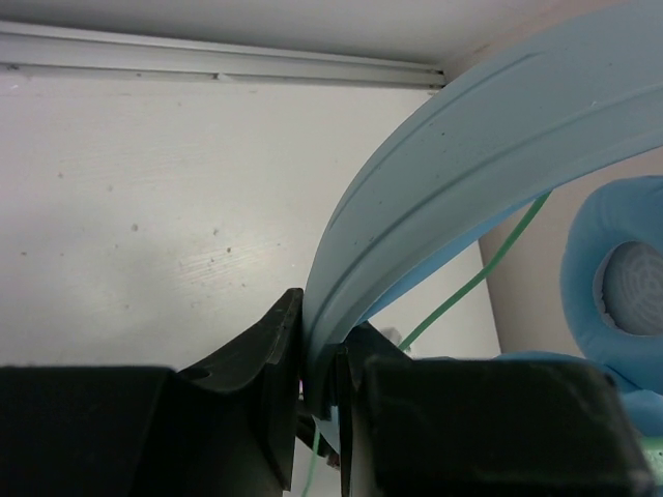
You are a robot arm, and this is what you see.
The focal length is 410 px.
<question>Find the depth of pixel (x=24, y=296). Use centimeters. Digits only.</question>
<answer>35.9</answer>
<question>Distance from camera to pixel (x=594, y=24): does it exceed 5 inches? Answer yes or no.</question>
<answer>no</answer>
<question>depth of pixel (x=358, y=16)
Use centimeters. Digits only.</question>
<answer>56.7</answer>
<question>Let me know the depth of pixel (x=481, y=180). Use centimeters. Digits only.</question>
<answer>7.4</answer>
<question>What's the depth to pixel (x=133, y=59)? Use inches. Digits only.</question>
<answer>17.9</answer>
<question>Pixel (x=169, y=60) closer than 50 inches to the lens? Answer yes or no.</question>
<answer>yes</answer>
